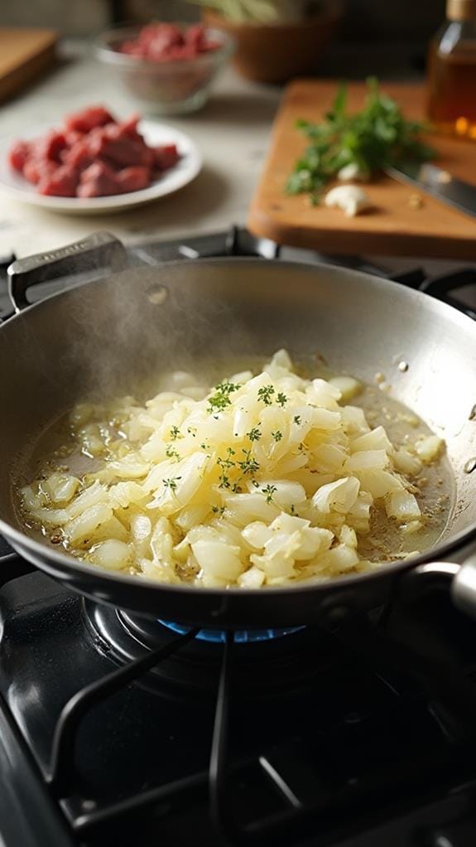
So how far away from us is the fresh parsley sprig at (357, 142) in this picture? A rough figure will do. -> About 1263 millimeters
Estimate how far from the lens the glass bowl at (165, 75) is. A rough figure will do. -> About 1464 millimeters
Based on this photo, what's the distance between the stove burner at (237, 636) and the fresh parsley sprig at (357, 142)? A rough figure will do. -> About 572 millimeters
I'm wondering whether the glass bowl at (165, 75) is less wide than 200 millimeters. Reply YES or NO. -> YES
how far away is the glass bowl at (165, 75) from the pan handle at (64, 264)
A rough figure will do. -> About 522 millimeters
